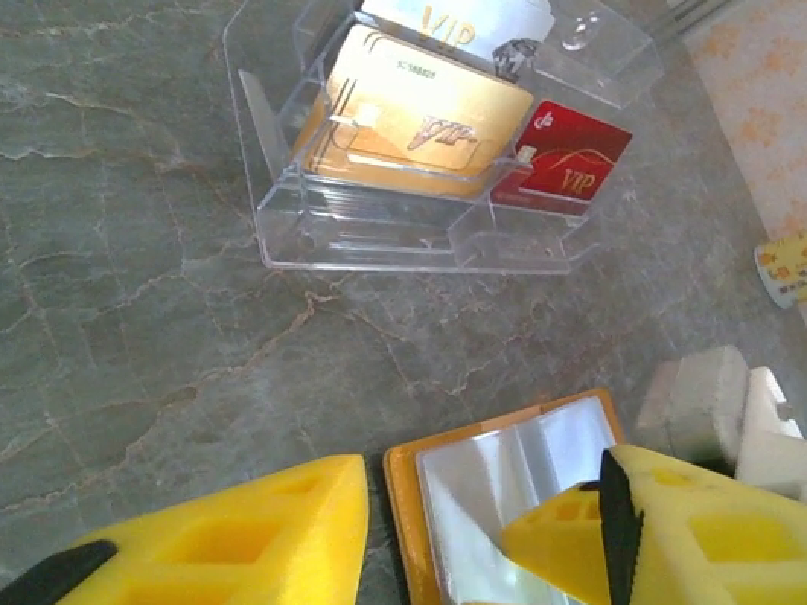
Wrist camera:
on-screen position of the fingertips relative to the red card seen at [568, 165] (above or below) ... Below
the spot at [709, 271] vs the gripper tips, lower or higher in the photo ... Higher
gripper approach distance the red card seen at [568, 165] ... 229 mm
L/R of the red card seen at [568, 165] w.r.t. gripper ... Right
